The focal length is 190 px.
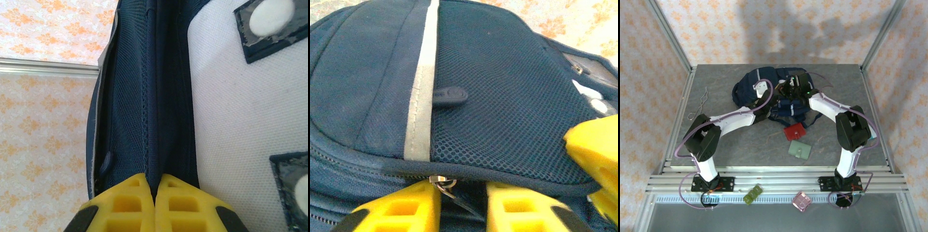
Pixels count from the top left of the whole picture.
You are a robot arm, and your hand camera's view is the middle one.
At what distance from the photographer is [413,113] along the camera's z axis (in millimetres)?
89

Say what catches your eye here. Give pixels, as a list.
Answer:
- navy mesh panel (502, 96)

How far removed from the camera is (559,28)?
0.395m

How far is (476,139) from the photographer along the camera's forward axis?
8.6 centimetres

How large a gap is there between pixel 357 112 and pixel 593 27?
0.469 meters

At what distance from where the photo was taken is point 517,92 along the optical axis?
0.364ft

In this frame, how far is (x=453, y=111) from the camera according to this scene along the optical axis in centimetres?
9.7

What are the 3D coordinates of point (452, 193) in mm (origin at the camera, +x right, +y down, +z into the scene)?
(-4, 32, 80)

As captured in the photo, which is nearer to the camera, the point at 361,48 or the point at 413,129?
the point at 413,129

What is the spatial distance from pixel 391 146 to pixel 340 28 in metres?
0.098

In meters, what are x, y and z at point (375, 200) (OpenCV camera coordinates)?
(-0.032, 0.031, 0.069)

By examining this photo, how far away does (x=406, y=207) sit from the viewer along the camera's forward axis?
0.228 feet

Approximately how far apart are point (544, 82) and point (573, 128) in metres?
0.037

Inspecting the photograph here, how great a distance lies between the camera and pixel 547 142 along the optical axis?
9.4 cm

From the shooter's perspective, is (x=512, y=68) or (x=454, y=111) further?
(x=512, y=68)

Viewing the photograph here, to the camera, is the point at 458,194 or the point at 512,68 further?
the point at 512,68

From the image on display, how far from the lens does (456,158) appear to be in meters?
0.076

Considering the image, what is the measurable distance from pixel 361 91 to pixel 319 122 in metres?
0.024
